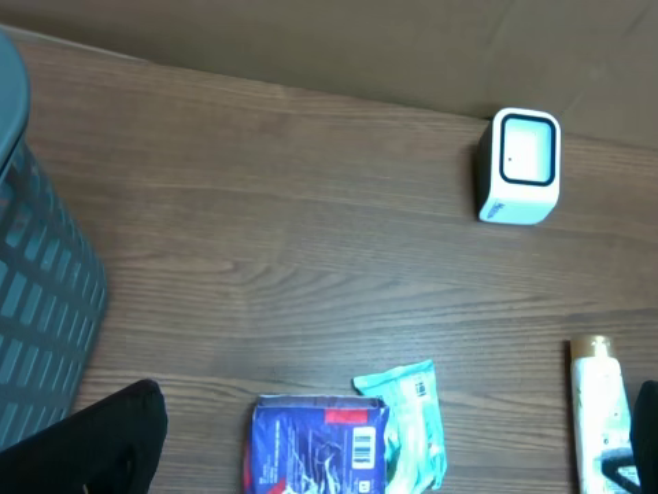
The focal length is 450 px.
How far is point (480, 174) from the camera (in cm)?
56.8
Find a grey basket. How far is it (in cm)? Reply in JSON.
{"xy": [28, 273], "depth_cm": 28.5}
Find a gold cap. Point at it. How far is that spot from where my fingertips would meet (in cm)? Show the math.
Where the fingertips would meet: pixel (387, 405), depth ≈ 9.5 cm
Gold cap: pixel (588, 345), depth ≈ 51.1 cm
Ahead = object depth - fingertip depth = 51.1 - 9.5 = 41.6 cm
Right of the fingertips ≈ 22.7 cm
Down from the fingertips ≈ 7.8 cm
Straight-line distance = sqrt(ahead^2 + right^2 + down^2) = sqrt(41.6^2 + 22.7^2 + 7.8^2) = 48.0 cm
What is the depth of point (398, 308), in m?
0.51
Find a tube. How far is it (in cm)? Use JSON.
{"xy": [601, 409], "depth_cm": 47.3}
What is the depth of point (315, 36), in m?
0.53
